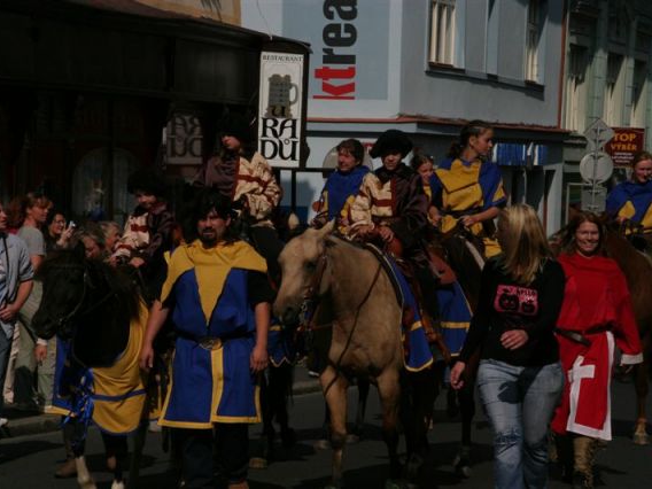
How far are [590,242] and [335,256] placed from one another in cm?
191

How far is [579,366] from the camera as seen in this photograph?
11.6m

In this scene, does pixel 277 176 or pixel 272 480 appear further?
pixel 277 176

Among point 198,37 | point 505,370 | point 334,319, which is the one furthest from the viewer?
point 198,37

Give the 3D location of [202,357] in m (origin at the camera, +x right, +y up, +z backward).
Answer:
(-0.71, -0.65, -9.38)

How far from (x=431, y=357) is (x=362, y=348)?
0.61 m

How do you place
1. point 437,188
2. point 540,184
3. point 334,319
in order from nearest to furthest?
point 334,319 < point 437,188 < point 540,184

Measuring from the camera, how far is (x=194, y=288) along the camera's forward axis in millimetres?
9342

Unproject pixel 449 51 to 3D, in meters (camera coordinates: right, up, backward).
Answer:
(2.53, 3.97, -33.54)

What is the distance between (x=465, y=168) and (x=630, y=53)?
34.9m

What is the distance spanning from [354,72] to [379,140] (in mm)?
19211

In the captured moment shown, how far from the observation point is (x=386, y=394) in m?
11.1

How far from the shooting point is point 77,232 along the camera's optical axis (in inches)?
448

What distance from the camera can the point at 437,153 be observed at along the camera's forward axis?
106ft

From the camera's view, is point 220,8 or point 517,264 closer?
point 517,264

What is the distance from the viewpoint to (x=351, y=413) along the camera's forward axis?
1570cm

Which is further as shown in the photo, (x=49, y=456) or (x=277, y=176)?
(x=277, y=176)

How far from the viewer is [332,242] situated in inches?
428

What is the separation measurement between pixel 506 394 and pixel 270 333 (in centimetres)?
382

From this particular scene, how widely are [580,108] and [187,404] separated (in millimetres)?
35656

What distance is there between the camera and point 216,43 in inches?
927

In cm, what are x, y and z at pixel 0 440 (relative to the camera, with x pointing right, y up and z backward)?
(-275, -165, -1381)

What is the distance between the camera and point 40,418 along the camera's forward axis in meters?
14.5
